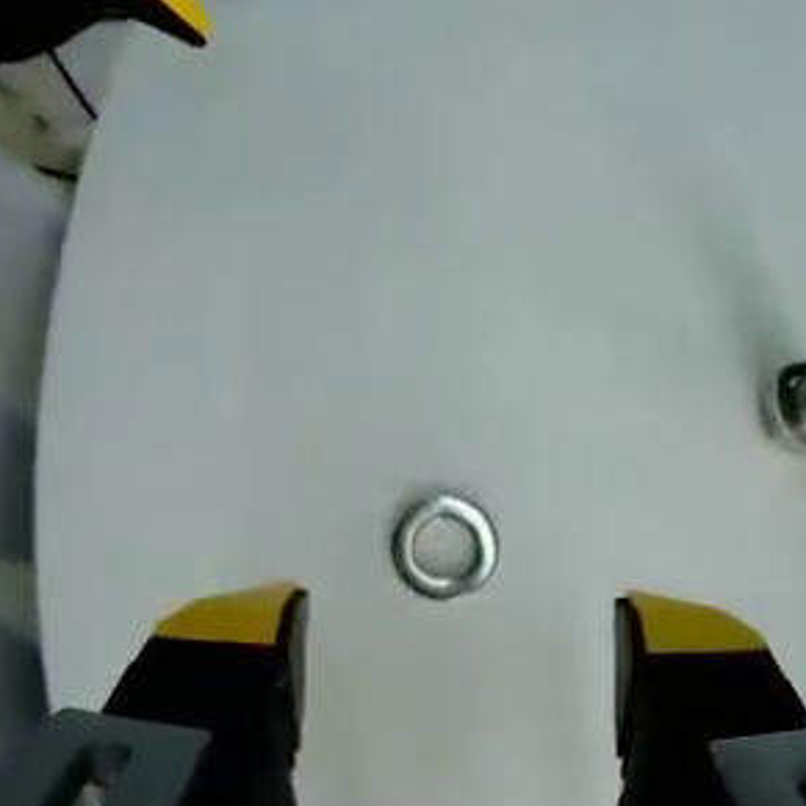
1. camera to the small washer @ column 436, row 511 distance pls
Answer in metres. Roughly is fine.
0.19 metres
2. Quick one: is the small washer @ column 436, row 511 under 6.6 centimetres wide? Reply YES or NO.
YES
